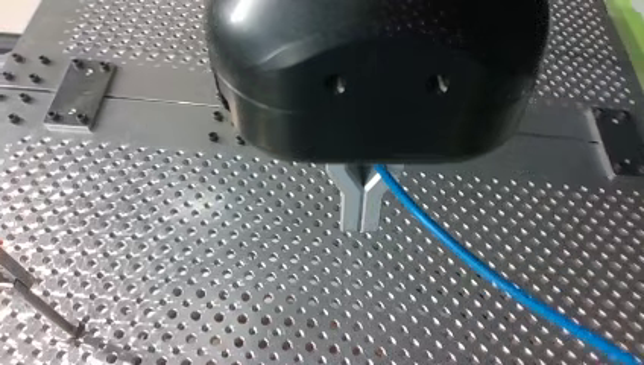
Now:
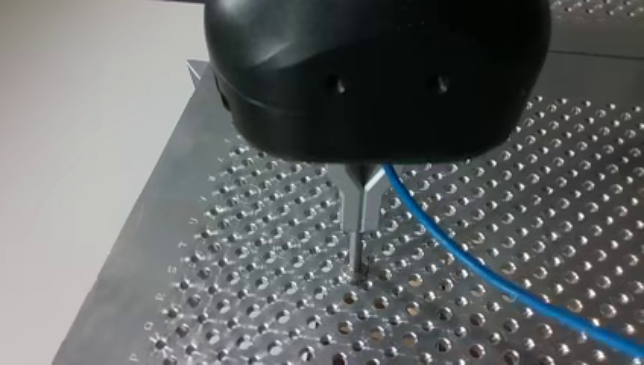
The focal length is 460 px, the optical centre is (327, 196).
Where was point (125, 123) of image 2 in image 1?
out of view
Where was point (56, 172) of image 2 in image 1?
out of view
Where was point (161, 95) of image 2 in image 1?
out of view
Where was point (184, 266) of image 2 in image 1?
out of view
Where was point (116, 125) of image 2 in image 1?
out of view
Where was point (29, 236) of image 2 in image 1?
out of view
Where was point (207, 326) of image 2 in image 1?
out of view
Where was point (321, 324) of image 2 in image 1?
out of view
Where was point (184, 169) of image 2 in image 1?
out of view
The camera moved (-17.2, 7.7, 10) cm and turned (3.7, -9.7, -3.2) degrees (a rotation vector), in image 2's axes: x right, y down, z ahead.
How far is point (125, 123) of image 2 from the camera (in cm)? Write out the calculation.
Same point in image 1: out of view, so can't triangulate
Depth by eye ~ 42.7 cm
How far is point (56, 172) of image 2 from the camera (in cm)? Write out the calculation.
Same point in image 1: out of view, so can't triangulate
Depth by eye ~ 39.4 cm
